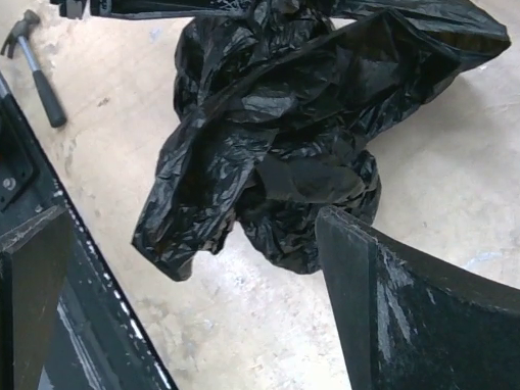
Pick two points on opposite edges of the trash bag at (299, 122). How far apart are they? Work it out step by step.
Real size ~ 15.1 cm
Edges: (182, 31), (379, 184)
Size in pixels = sqrt((379 - 182)**2 + (184 - 31)**2) = 249 px
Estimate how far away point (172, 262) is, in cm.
21.5
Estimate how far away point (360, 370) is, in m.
0.111
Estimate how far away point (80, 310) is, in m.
0.420
